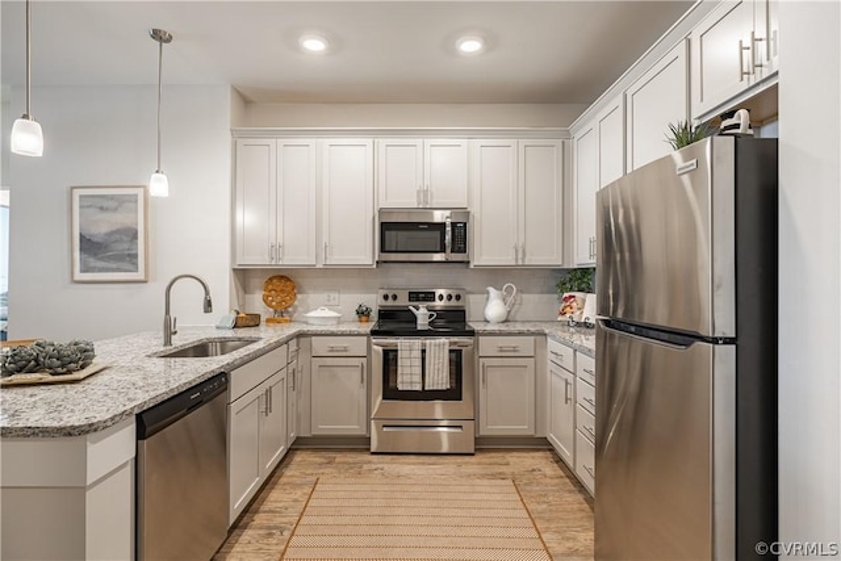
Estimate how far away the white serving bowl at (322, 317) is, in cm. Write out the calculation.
Endpoints: (304, 315), (341, 316)
Real size ≈ 29.9 cm
Size in the image = sqrt((341 - 304)^2 + (316 - 315)^2) = 37 px
Focal length ≈ 450 px
Distance = focal length * real size / size in the image = 450 * 29.9 / 37 = 363.6 cm
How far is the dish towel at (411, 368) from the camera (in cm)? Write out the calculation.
Endpoints: (409, 340), (409, 391)
Real size ≈ 35.8 cm
Size in the image = 391 - 340 = 51 px
Distance = focal length * real size / size in the image = 450 * 35.8 / 51 = 315.9 cm
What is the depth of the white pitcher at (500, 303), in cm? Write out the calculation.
Endpoints: (504, 284), (504, 322)
Real size ≈ 30.6 cm
Size in the image = 322 - 284 = 38 px
Distance = focal length * real size / size in the image = 450 * 30.6 / 38 = 362.4 cm
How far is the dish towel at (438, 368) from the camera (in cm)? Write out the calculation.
Endpoints: (437, 339), (437, 390)
Real size ≈ 35.8 cm
Size in the image = 390 - 339 = 51 px
Distance = focal length * real size / size in the image = 450 * 35.8 / 51 = 315.9 cm
